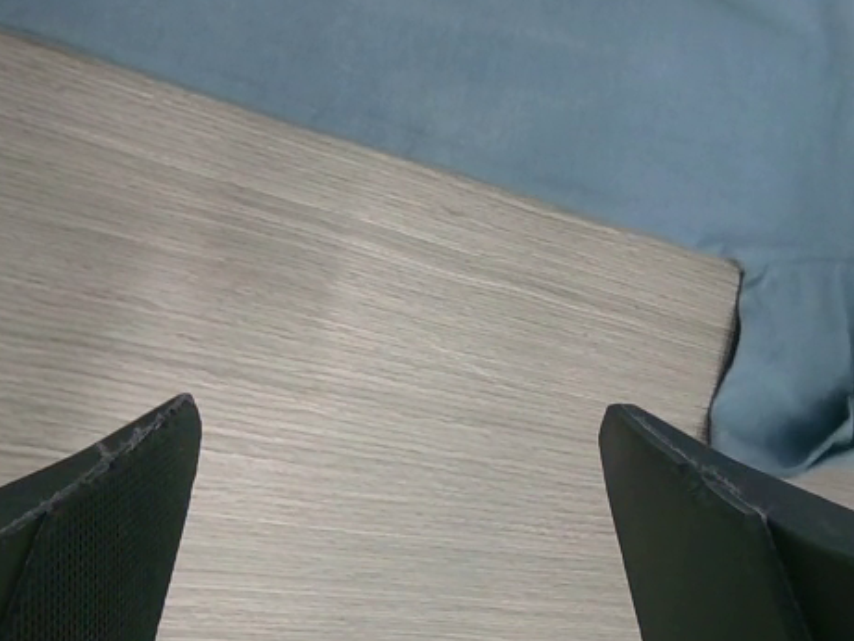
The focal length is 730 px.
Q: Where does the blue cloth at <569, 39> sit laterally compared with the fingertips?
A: right: 6.8 cm
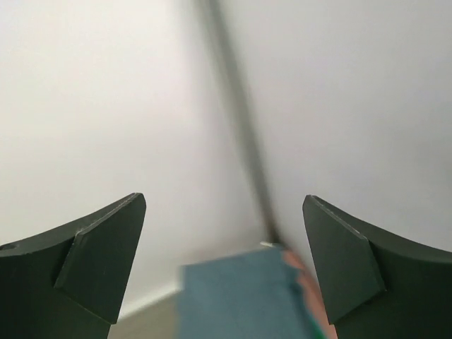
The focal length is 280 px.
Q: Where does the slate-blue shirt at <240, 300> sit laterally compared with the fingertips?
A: right: 2.7 cm
